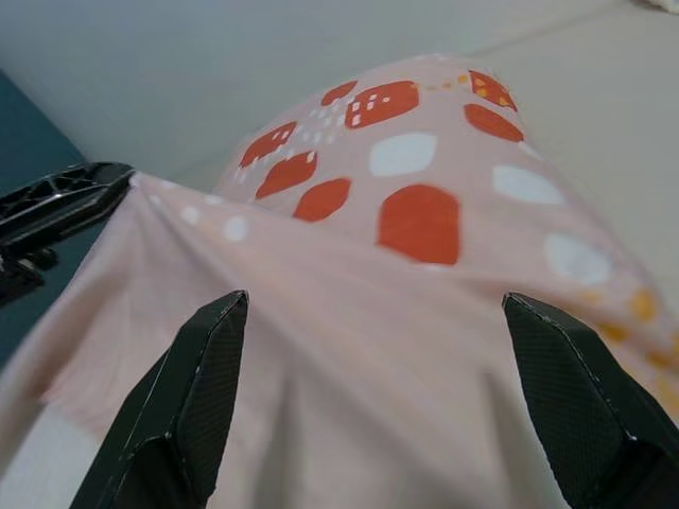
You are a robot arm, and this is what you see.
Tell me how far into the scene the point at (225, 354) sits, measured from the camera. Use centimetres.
Approximately 9.3 cm

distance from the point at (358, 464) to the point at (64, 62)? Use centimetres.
Approximately 105.1 cm

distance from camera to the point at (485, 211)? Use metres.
Approximately 0.219 m

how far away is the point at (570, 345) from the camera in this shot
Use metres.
Approximately 0.084 m

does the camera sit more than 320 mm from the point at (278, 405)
No

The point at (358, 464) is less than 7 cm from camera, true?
No

